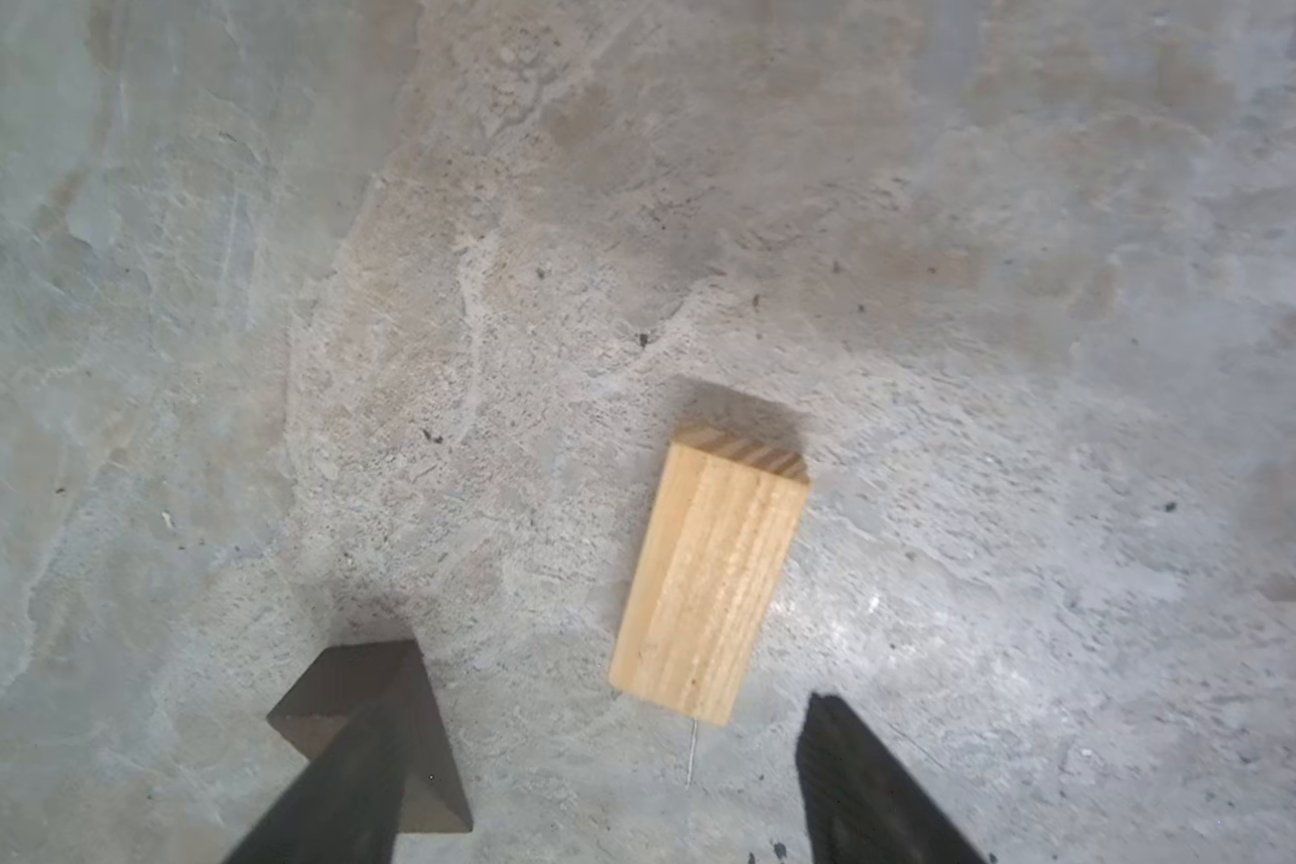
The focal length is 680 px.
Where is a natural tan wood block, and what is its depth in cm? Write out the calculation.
Location: (735, 487)
Endpoints: (661, 704), (748, 441)
Size in pixels = sqrt((748 - 661)^2 + (704 - 441)^2) = 277 px
Physical size ≈ 6.2 cm
Depth = focal length * physical size / size in pixels = 680 * 6.2 / 277 = 15.2 cm
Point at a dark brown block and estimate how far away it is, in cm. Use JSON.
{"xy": [352, 675], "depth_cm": 17.5}
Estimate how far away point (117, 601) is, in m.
0.206
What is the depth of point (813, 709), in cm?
9.7
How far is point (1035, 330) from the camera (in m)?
0.133
